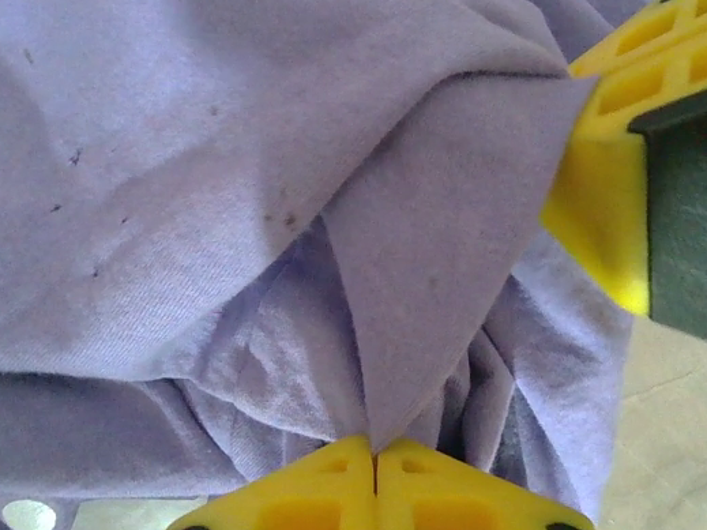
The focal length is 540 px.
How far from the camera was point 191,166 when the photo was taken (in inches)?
3.70

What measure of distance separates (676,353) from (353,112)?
21.0cm

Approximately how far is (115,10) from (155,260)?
48 mm

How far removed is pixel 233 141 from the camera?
0.09 m

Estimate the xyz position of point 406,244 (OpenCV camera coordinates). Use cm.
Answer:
(0.9, -0.3, 8.6)

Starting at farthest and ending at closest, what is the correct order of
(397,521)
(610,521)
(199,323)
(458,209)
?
(610,521)
(199,323)
(458,209)
(397,521)

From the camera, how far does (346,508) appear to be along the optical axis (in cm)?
6.7

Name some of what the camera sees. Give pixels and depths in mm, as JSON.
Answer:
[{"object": "t-shirt", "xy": [191, 142], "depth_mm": 96}]

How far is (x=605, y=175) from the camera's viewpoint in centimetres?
7.6

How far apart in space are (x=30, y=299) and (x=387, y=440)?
7.1cm

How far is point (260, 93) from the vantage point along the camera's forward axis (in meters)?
0.09

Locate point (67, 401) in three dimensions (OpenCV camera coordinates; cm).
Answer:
(-5.9, 2.8, 11.2)

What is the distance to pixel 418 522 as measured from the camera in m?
0.07

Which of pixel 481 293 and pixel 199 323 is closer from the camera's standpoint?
pixel 481 293

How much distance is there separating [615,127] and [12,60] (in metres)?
0.11

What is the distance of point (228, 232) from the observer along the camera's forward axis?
0.292 ft

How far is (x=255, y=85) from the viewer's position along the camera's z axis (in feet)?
0.30

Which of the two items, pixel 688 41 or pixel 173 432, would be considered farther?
pixel 173 432
